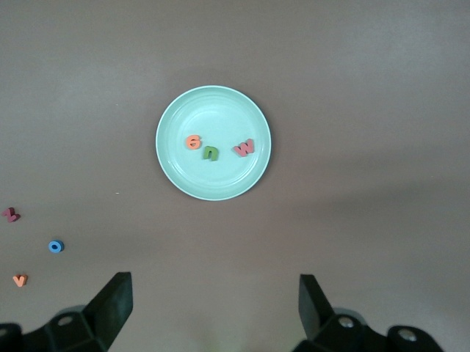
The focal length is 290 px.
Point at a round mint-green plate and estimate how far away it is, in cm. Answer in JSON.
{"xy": [217, 114], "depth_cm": 49.6}
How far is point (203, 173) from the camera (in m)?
0.519
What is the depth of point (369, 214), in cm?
53.9
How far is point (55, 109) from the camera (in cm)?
50.3
